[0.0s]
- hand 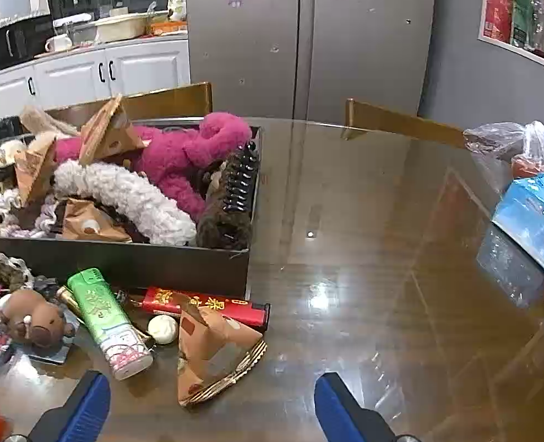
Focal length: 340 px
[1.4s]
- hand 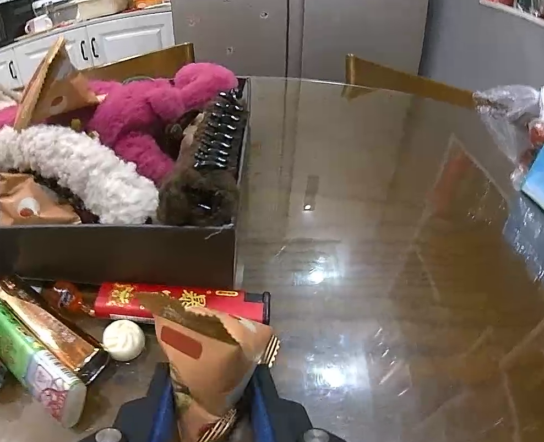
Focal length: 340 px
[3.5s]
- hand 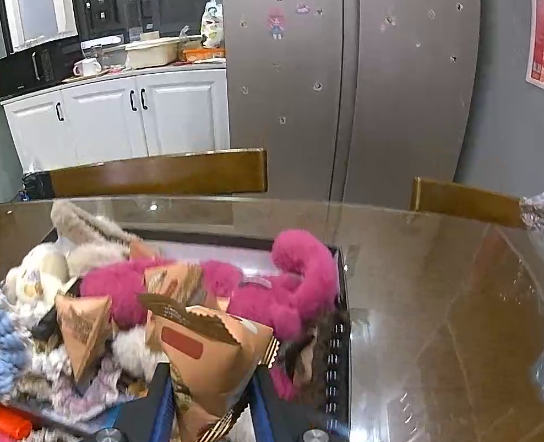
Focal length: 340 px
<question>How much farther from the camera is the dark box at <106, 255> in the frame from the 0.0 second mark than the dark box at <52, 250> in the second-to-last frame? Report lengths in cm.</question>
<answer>6.1 centimeters</answer>
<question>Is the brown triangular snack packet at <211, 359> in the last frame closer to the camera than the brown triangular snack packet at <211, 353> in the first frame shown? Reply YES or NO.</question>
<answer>YES</answer>
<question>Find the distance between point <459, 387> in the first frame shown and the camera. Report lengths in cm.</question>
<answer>17.8 centimeters</answer>
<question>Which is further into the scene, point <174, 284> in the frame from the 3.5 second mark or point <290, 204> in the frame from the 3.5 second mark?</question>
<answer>Point <290, 204> in the frame from the 3.5 second mark</answer>
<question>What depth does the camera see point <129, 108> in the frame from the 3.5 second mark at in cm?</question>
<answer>153.0 centimeters</answer>
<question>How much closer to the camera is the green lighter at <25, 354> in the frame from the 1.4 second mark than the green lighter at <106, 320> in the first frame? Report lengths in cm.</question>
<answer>6.3 centimeters</answer>
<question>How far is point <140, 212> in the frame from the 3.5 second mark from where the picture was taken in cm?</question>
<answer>43.3 centimeters</answer>
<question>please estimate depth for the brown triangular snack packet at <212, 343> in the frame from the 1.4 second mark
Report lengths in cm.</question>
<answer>9.2 centimeters</answer>
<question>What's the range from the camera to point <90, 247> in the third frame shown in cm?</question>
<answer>26.5 centimeters</answer>
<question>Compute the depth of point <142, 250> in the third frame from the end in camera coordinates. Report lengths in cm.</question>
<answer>19.0 centimeters</answer>
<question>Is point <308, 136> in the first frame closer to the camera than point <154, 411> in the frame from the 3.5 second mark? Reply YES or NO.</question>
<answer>NO</answer>
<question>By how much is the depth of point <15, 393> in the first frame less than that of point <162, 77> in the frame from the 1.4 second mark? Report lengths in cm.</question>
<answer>35.9 centimeters</answer>
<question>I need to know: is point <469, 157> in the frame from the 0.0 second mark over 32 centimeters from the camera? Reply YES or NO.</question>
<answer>YES</answer>
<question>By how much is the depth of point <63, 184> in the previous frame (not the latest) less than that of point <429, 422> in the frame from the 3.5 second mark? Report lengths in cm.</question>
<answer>6.6 centimeters</answer>
